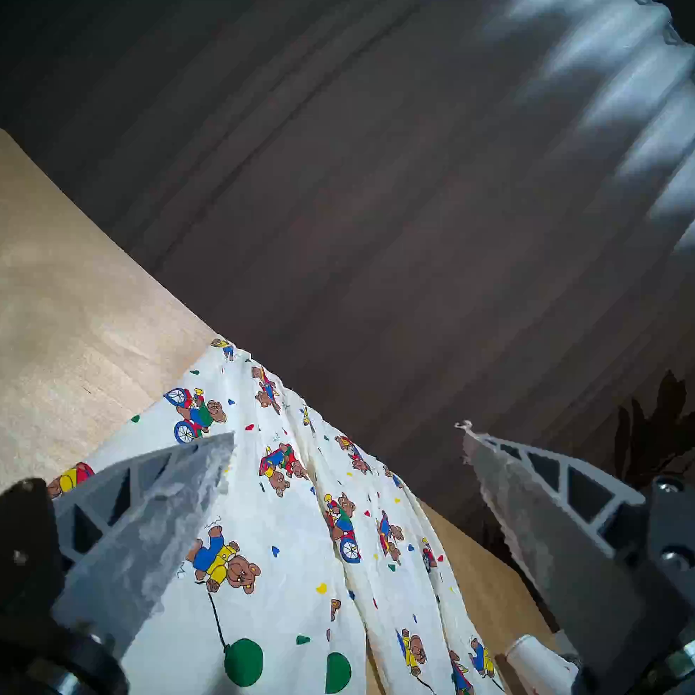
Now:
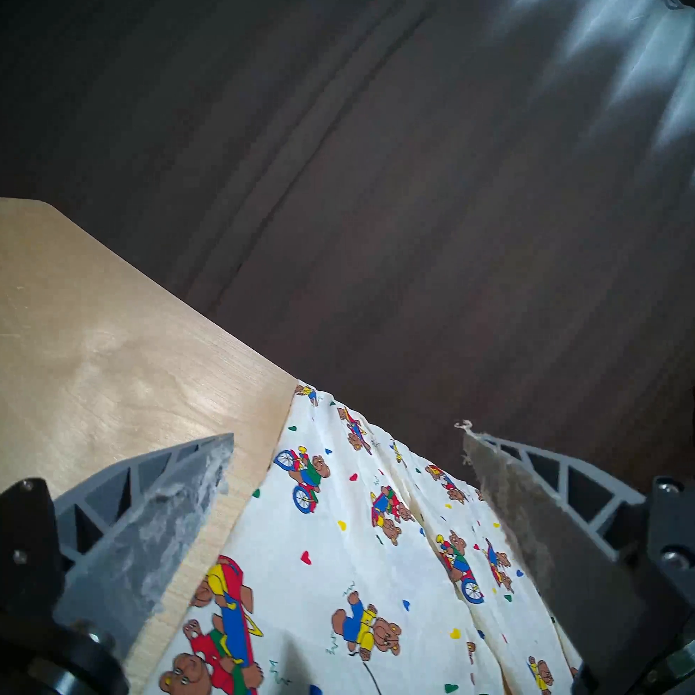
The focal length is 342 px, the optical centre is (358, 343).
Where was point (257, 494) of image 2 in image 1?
[136, 419]
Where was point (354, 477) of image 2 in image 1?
[250, 428]
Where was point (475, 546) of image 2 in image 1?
[366, 513]
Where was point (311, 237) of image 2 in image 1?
[268, 206]
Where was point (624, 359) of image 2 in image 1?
[556, 370]
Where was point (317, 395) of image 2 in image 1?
[235, 351]
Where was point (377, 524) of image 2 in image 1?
[264, 473]
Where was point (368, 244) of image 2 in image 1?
[324, 222]
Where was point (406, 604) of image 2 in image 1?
[275, 550]
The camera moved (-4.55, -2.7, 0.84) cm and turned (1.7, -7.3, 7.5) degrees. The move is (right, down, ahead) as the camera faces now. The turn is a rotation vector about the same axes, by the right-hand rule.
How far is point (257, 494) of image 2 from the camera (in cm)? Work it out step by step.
In image 1: (136, 419)
Lens distortion: too large to triangulate
Depth by eye ≈ 22.7 cm
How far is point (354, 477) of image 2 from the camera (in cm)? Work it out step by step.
In image 1: (250, 428)
Lens distortion: small
Corrected for the turn = (250, 428) rotated by (-1.7, 7.3, -7.5) degrees = (308, 447)
Disparity in x = 308 - 354 = -46 px
Pixels from centre = 308 - 358 = -50 px
Depth = (focal length · move right - pixels from centre · move ahead) / disparity = (342 · (-4.55) - (-50) · 0.84) / (-46) = (-1556.1 - (-42)) / (-46) = -1514.1 / (-46) = 32.9 cm
